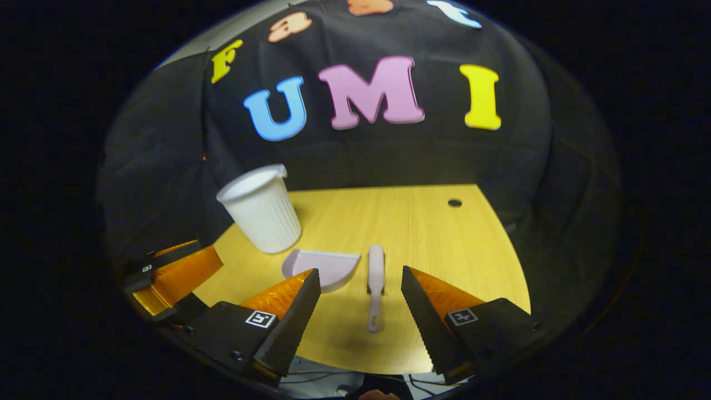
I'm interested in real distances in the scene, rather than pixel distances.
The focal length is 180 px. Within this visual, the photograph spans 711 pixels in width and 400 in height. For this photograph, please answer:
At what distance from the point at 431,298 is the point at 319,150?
0.446 metres

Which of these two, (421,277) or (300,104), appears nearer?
(421,277)

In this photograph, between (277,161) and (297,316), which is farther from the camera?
(277,161)

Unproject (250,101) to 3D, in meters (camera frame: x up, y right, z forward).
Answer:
(0.320, -0.291, 0.342)

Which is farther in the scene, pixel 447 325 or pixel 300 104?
pixel 300 104

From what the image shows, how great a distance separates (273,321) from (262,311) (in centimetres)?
1.9

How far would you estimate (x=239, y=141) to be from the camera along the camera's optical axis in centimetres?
44.5

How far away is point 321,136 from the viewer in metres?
0.414

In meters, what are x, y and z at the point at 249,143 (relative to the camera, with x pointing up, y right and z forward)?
(0.214, -0.329, 0.446)

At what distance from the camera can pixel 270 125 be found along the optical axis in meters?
0.399

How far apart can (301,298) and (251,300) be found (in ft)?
0.115

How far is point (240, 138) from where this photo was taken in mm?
435

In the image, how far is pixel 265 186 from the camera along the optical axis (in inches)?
12.19

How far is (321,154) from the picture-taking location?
454 millimetres

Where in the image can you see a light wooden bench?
[400, 222]

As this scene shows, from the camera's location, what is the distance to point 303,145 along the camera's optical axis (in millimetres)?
439

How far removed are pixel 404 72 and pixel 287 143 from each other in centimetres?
36.2

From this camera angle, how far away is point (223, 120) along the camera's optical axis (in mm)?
391
